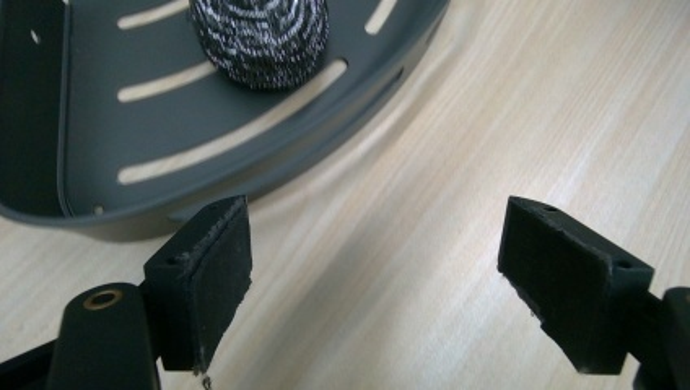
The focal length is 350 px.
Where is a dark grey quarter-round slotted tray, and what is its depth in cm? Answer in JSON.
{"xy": [77, 134], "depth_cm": 15.9}
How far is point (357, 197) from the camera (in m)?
0.160
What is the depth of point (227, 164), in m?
0.160
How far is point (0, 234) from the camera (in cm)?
14.5
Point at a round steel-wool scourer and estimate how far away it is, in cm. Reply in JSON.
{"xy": [262, 36], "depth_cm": 13.6}
